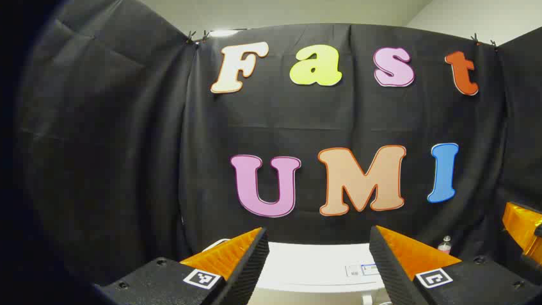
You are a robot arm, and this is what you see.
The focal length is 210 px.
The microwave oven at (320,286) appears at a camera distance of 36.4 cm.
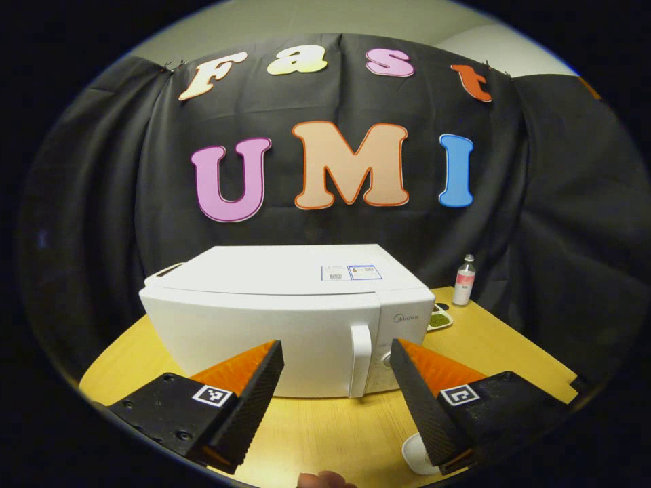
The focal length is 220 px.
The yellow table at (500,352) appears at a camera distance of 32.4 cm.
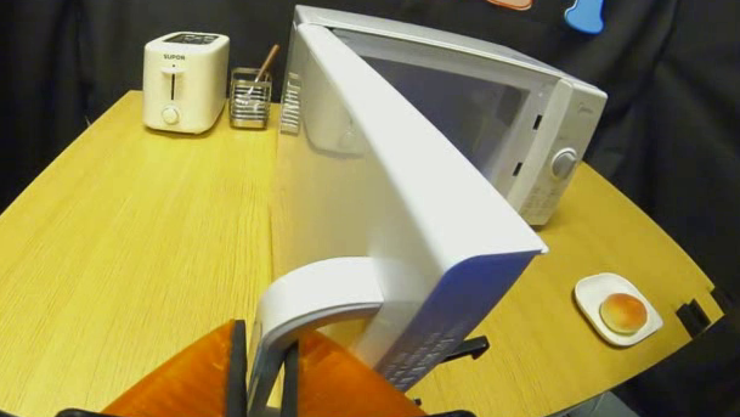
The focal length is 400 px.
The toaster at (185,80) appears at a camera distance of 50.6 cm.
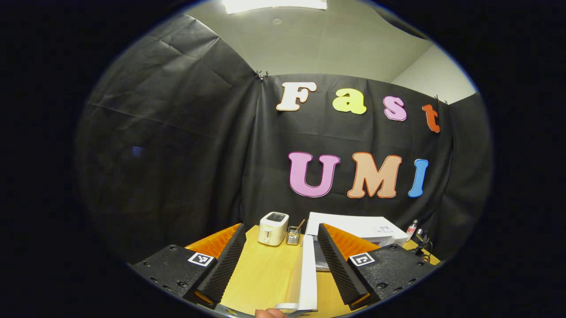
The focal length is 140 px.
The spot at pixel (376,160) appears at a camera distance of 71.3 cm.
